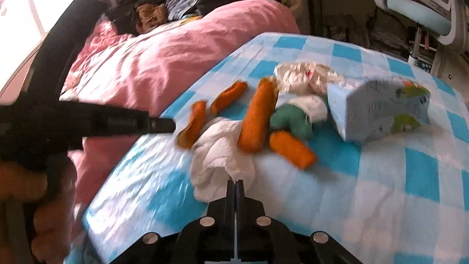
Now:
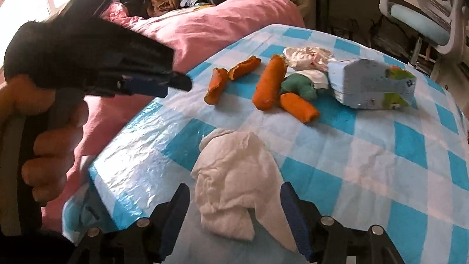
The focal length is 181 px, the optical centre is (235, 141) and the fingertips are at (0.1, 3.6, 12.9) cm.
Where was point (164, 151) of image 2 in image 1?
[148, 209]
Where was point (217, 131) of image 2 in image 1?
[198, 186]
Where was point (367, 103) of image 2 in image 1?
[374, 132]
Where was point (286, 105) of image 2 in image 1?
[276, 147]
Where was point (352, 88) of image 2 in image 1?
[356, 120]
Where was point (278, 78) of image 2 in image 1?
[267, 112]
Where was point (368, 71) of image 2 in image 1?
[376, 96]
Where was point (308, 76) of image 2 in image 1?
[303, 106]
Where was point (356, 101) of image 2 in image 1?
[361, 133]
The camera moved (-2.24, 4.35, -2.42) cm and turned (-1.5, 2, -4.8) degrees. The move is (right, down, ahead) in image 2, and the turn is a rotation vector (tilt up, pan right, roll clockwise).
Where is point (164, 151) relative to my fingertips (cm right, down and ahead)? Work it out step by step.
Match in image 1: (148, 209)
Lens distortion: too large to triangulate
Depth: about 17.6 cm
Right of the camera: about -7.3 cm
Down from the camera: about 1.0 cm
Offset = (right, down, depth) - fingertips = (-7.3, 1.0, 17.6) - (0.1, 3.6, 12.9) = (-7.4, -2.6, 4.7) cm
Would closing now pinch that exact spot? no
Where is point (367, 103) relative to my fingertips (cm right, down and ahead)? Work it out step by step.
Match in image 1: (374, 132)
Lens distortion: too large to triangulate
Depth: about 17.1 cm
Right of the camera: about 15.8 cm
Down from the camera: about -4.6 cm
Offset = (right, down, depth) - fingertips = (15.8, -4.6, 17.1) - (0.1, 3.6, 12.9) = (15.7, -8.2, 4.2) cm
Would closing now pinch that exact spot? no
